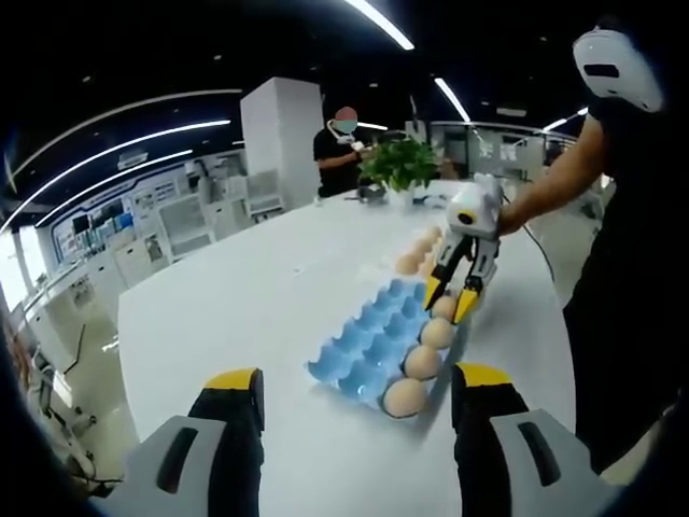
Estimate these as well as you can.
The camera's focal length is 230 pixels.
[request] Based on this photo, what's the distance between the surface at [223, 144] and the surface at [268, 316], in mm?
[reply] approx. 6218 millimetres
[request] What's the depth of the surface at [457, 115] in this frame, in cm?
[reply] approx. 460.9 centimetres
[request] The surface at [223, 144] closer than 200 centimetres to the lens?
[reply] no
